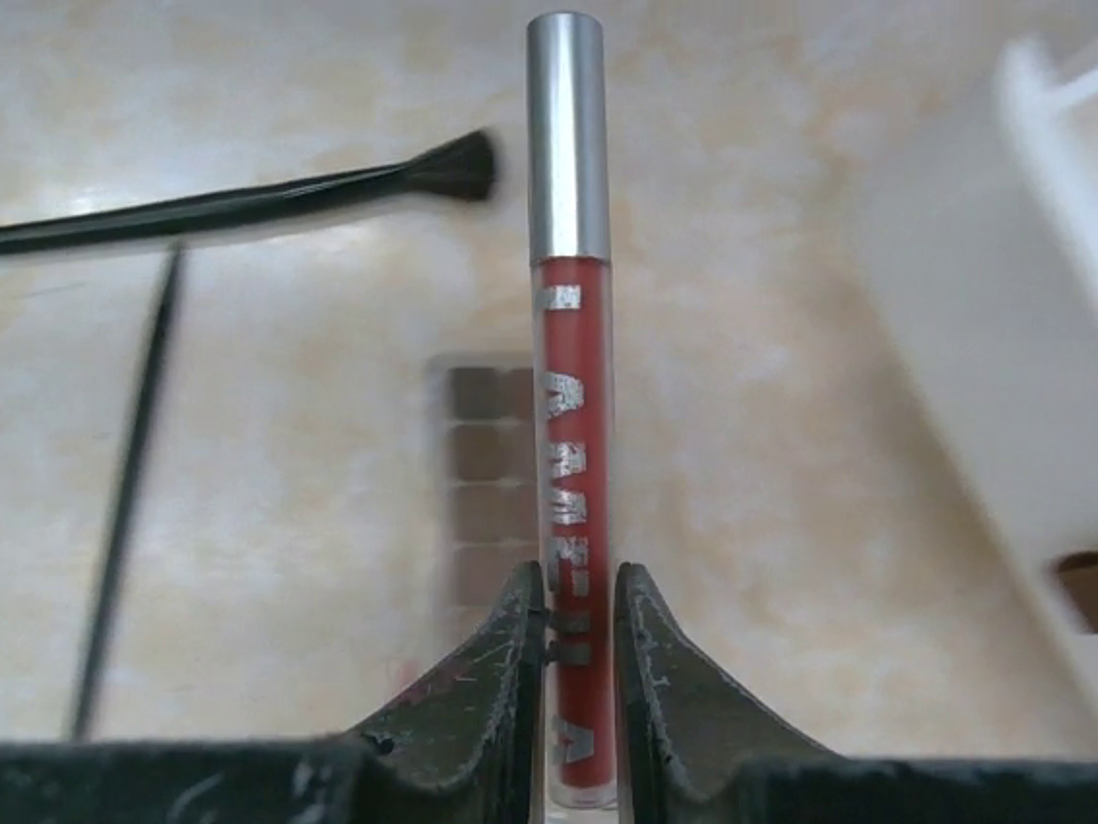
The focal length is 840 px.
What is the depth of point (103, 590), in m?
0.256
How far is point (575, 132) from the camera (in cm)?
13.8
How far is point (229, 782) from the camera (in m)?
0.033
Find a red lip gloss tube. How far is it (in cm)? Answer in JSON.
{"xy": [555, 117], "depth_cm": 13.8}
